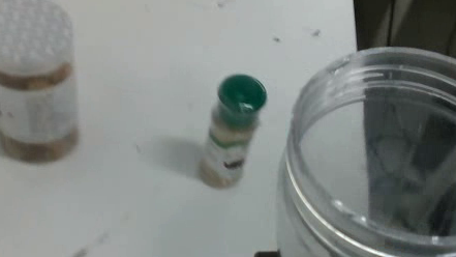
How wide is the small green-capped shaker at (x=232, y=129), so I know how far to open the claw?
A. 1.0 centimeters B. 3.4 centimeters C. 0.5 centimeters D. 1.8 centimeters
B. 3.4 centimeters
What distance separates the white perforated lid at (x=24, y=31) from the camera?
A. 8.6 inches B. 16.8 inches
B. 16.8 inches
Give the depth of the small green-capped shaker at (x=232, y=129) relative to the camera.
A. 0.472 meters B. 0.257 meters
A. 0.472 meters
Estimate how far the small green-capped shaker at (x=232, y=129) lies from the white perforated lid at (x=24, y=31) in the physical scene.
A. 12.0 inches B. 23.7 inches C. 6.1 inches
C. 6.1 inches
